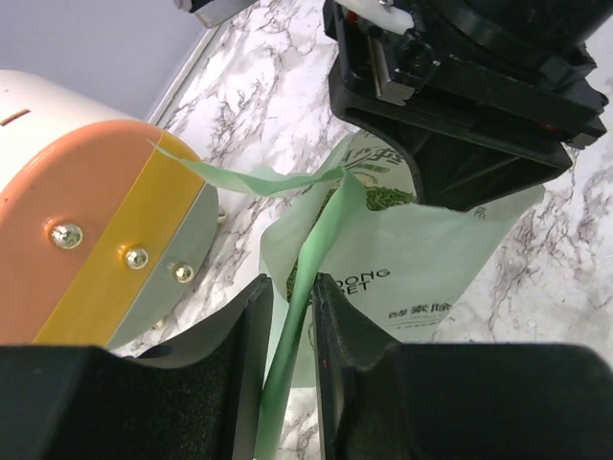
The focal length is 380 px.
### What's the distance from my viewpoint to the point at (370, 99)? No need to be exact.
Around 5 inches.

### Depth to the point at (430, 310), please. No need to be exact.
Around 9 inches.

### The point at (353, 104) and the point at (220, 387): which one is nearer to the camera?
The point at (220, 387).

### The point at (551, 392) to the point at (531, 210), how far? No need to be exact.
Around 17 inches.

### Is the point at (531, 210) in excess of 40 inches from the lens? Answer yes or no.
No.

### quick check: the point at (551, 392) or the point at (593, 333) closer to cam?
The point at (551, 392).

